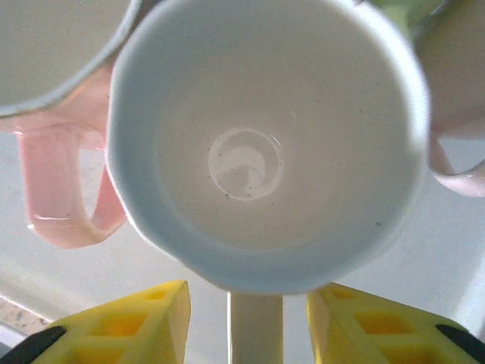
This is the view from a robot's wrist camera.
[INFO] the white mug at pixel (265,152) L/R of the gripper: right
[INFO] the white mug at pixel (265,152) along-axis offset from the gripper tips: 10.6 cm
